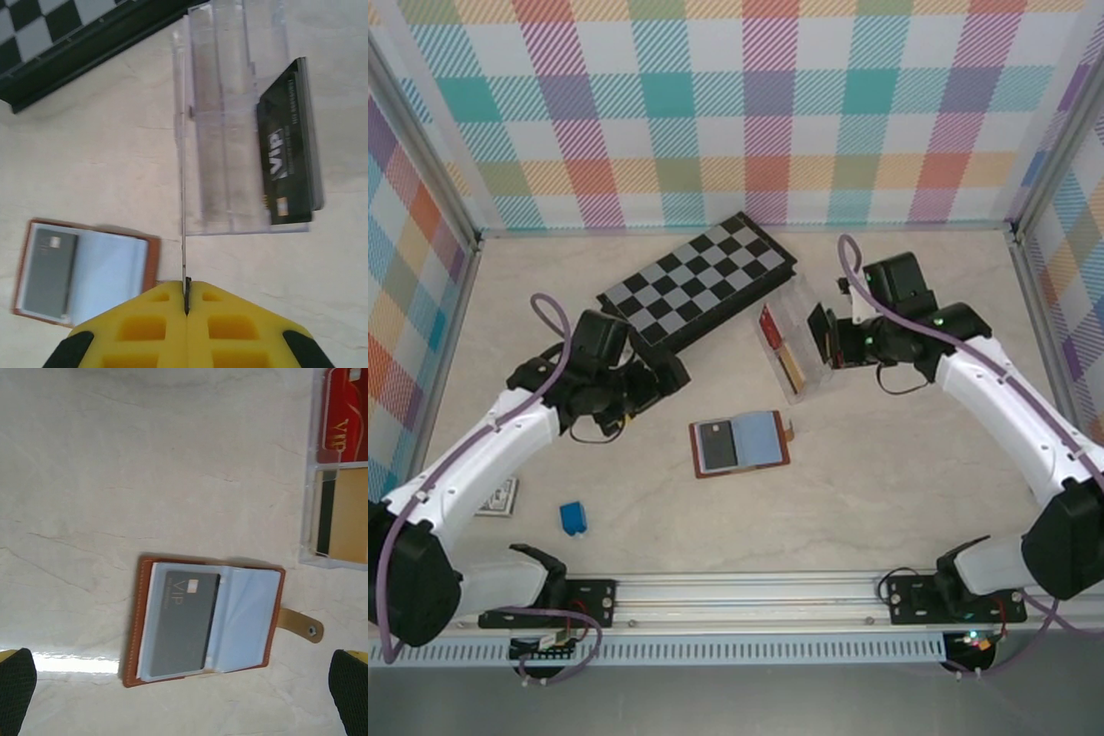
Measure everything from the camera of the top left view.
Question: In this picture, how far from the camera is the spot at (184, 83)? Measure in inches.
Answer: Approximately 12.2 inches

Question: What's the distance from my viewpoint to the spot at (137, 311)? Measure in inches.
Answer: Approximately 2.8 inches

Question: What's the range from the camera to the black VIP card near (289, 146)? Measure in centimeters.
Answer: Approximately 17.5 centimeters

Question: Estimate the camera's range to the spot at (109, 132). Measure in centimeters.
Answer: Approximately 32.9 centimeters

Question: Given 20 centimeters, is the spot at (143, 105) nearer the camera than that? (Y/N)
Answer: N

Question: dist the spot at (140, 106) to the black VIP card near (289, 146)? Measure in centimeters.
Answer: Approximately 19.4 centimeters

